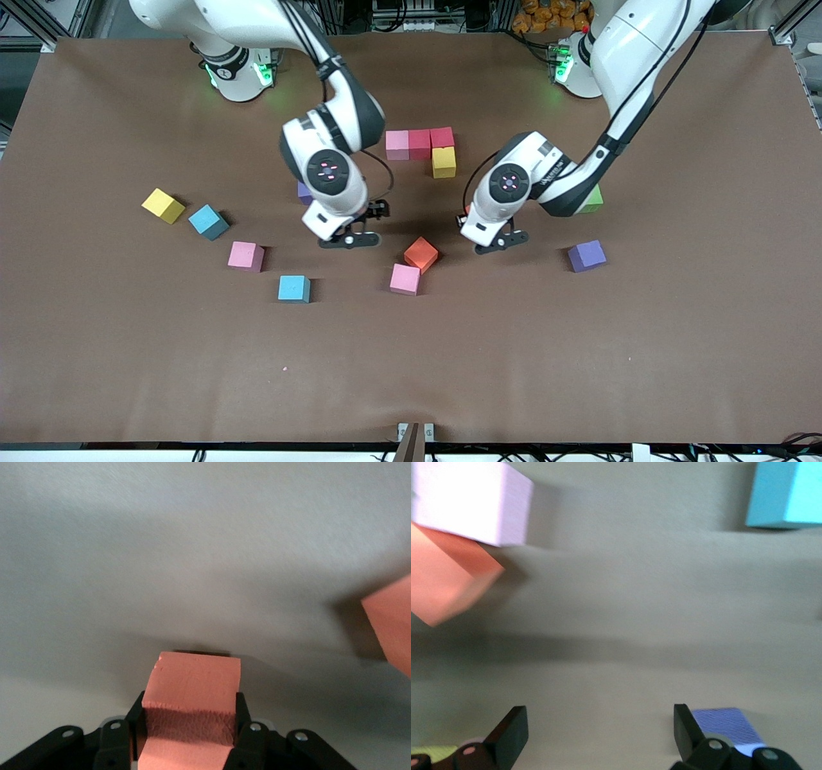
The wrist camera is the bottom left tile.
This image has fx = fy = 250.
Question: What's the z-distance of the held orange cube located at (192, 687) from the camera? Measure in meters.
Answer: 0.14 metres.

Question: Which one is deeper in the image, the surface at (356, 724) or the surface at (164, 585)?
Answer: The surface at (356, 724).

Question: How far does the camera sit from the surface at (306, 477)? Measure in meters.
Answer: 0.16 metres.

